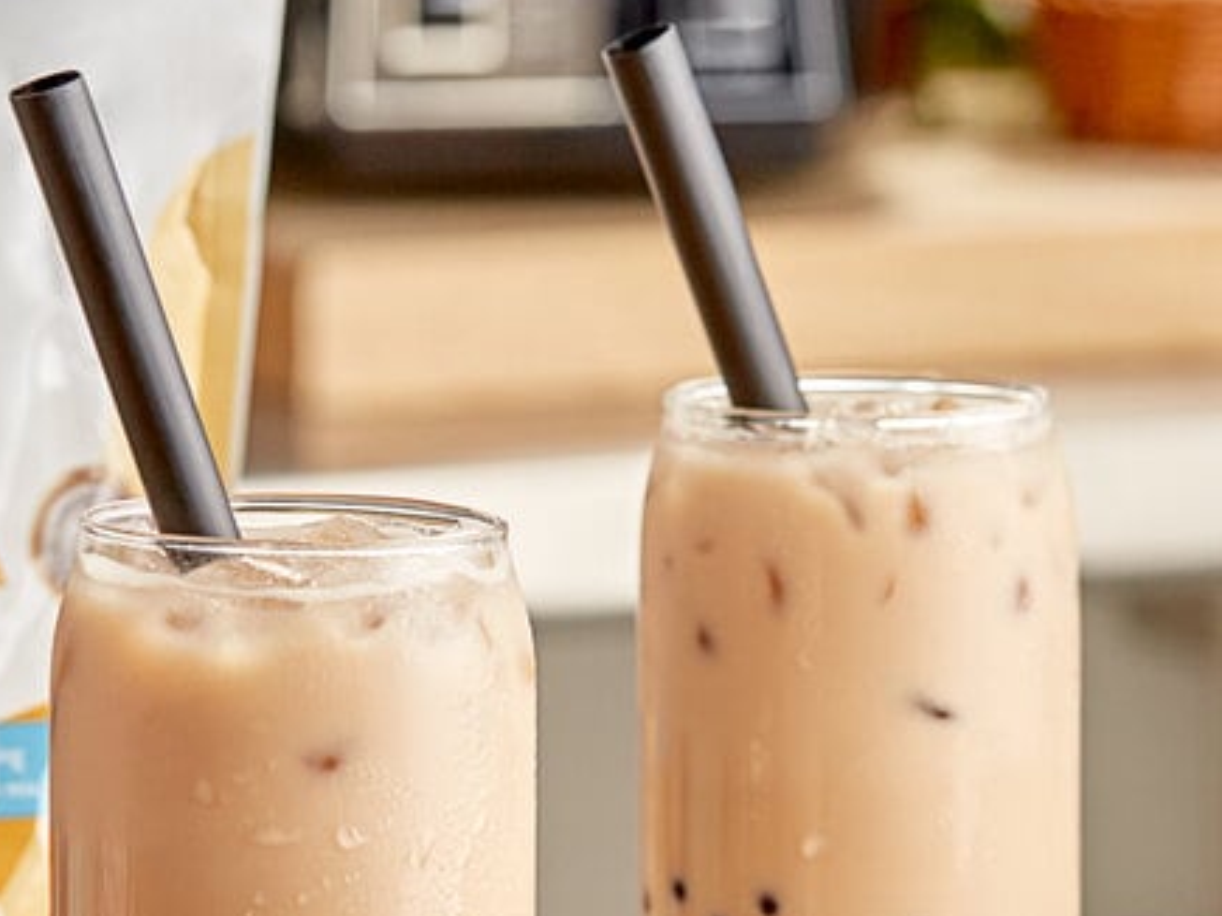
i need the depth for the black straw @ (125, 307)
Somewhere near 84.0 cm.
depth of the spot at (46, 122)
I'd estimate 83.4 cm.
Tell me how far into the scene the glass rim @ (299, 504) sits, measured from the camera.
Maybe 87.2 cm.
